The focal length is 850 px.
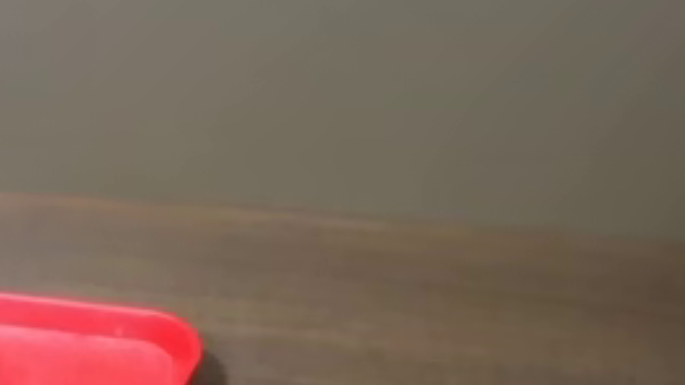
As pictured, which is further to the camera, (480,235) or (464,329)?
(480,235)

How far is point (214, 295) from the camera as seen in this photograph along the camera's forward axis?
523 mm

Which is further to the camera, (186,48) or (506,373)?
(186,48)

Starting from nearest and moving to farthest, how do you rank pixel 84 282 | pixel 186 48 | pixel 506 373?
pixel 506 373 → pixel 84 282 → pixel 186 48

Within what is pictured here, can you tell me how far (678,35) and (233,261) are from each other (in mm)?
327

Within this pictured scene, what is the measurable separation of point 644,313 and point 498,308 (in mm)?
89

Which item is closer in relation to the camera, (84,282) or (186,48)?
(84,282)

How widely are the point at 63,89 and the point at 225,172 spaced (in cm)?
13.4

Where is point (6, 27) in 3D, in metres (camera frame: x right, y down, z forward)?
(-0.243, -0.119, 0.629)

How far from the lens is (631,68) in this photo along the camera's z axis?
559 mm

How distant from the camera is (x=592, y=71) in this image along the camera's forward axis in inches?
22.21

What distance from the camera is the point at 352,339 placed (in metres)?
0.474

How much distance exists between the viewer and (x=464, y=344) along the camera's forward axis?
0.469 m

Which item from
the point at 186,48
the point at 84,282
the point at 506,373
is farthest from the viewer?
the point at 186,48

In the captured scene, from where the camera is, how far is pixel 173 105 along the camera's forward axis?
0.629m

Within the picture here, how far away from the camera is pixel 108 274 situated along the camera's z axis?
54.4cm

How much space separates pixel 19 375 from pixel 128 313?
0.065m

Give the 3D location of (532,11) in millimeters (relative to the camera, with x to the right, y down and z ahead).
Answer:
(125, -118, 557)

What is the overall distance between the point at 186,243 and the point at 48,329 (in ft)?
0.435

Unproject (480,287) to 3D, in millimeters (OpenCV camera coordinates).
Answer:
(88, 61, 530)

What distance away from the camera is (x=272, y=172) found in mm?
633

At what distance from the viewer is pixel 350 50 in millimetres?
590

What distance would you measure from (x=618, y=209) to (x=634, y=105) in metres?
0.076
